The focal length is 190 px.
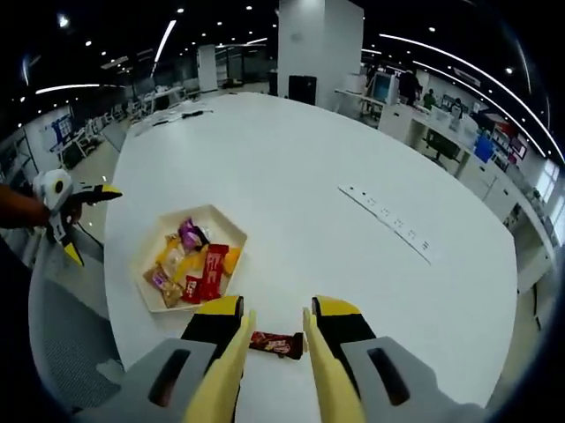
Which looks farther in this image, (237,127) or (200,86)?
(200,86)

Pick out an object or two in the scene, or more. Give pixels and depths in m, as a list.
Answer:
- loose bar (276, 344): 0.191 m
- tray (212, 210): 0.343 m
- socket strip (388, 220): 0.367 m
- round white table (291, 176): 0.470 m

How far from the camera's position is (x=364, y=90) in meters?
1.917

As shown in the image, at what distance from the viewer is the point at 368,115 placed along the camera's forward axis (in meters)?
2.654

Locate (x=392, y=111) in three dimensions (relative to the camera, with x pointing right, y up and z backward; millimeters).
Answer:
(1299, 1205, -1603)

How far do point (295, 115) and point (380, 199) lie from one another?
702 mm

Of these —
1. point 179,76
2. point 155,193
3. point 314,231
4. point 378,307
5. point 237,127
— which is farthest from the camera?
point 179,76

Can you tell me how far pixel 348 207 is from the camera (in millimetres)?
394

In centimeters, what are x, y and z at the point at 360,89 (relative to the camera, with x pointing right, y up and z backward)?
(110.1, 171.8, -191.9)

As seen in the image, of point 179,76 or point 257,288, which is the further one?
point 179,76

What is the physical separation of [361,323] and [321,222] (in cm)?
29.7

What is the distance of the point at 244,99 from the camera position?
4.095 ft

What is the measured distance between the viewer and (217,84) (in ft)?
15.254

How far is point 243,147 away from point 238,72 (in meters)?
5.876

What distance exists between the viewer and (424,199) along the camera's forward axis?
42.5cm

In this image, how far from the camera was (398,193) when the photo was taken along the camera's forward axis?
437 mm

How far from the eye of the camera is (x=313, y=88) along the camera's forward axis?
2.212 m

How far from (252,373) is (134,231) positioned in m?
0.374
